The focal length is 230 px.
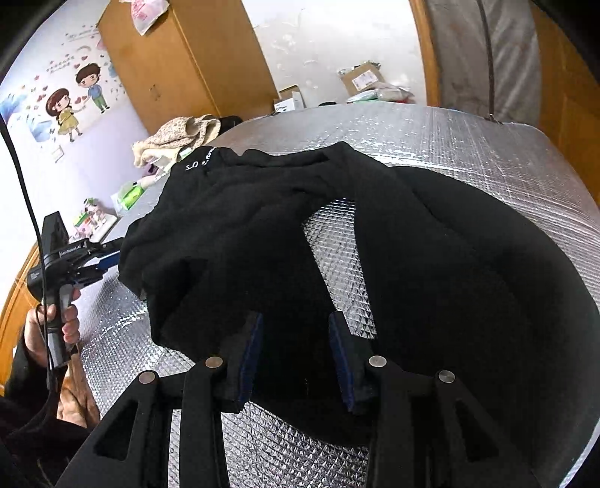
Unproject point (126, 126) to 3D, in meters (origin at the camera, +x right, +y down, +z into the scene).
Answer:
(-1.254, -0.958, 1.123)

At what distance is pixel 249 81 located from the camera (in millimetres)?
1056

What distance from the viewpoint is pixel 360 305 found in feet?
0.496

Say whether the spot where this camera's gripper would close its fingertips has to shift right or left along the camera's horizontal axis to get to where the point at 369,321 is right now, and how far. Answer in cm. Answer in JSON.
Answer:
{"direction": "right", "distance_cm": 4.5}

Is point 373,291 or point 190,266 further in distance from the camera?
point 190,266

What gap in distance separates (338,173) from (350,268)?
12.3 cm

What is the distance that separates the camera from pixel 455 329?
11.3 centimetres

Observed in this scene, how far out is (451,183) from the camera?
0.180 m

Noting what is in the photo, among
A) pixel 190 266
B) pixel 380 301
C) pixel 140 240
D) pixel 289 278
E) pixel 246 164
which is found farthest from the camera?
pixel 246 164

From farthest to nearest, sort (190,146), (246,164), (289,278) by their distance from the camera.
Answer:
(190,146)
(246,164)
(289,278)

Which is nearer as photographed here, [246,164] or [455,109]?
[246,164]

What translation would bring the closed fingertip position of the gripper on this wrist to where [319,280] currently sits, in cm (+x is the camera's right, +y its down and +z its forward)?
(1.4, -2.0, 4.3)

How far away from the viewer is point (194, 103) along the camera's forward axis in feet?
3.053

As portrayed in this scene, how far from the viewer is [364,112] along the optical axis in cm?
40.0

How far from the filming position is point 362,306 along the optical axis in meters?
0.150

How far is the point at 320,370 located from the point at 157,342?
155mm

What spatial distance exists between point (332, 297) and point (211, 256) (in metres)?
0.114

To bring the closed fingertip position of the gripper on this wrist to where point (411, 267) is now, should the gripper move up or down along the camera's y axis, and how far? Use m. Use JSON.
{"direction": "up", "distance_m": 0.030}

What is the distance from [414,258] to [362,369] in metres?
0.102

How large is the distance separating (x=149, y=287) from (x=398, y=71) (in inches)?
54.63

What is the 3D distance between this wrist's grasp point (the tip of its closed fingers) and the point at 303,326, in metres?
0.021

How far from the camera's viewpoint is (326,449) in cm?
9.6

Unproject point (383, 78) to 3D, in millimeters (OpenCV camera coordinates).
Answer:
(442, -941, 883)

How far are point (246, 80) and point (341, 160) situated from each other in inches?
49.61

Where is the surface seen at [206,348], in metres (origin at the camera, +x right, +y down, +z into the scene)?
(-0.070, 0.068, 0.155)

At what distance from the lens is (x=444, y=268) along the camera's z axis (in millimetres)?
137

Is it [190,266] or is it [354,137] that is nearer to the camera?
[190,266]
